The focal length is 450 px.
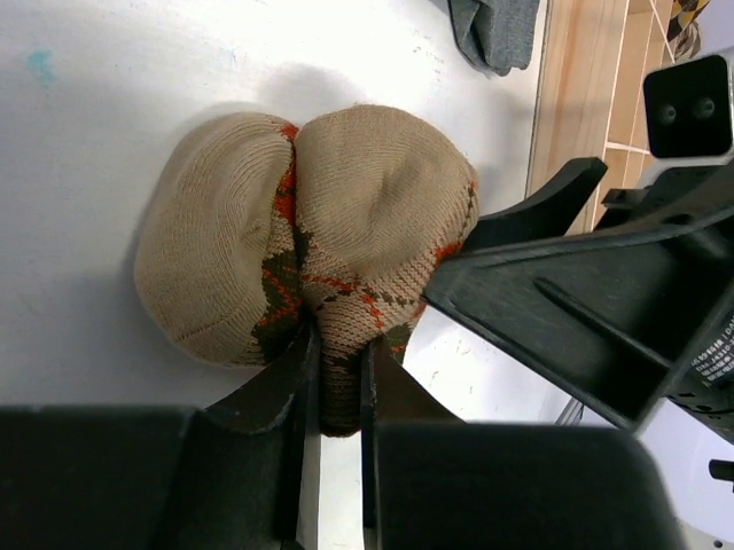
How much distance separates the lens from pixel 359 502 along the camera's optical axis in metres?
0.225

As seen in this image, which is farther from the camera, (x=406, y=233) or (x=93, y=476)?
(x=406, y=233)

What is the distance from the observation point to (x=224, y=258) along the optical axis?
110 mm

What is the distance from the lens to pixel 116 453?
0.031 m

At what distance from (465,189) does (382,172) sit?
0.083ft

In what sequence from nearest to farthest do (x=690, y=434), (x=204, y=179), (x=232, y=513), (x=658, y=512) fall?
(x=658, y=512) < (x=232, y=513) < (x=204, y=179) < (x=690, y=434)

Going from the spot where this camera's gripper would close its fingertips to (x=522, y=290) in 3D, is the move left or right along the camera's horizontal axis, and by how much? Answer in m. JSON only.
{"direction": "right", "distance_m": 0.054}

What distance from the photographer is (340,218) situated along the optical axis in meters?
0.122

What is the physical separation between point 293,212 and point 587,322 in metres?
0.097

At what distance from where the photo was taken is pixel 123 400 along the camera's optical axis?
0.117 m

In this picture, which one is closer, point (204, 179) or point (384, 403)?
point (384, 403)

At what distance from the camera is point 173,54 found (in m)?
0.111

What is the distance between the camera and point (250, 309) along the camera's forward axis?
11.5 centimetres

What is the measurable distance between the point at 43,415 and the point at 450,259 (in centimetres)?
11.0

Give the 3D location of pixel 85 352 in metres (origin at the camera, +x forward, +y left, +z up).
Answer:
(0.107, 0.068, -0.018)

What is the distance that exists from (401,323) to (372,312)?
0.011 meters

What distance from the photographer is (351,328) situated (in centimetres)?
12.2

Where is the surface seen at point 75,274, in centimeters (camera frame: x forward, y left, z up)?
(10.2, 6.7, 0.1)

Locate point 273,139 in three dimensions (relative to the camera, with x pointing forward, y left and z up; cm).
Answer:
(12.0, 2.5, 3.7)

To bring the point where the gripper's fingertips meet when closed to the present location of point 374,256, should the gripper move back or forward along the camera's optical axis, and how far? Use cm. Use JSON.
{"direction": "back", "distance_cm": 2.5}

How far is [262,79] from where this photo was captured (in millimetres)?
133

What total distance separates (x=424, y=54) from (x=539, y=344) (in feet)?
0.450

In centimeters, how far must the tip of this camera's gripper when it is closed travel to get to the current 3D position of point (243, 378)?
3.8

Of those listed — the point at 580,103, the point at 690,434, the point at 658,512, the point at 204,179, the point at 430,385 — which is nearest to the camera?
the point at 658,512

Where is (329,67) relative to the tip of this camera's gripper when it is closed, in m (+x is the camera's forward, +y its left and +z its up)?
(0.005, 0.006, 0.091)

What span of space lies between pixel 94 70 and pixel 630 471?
119 mm

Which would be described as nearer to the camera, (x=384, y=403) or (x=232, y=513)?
(x=232, y=513)
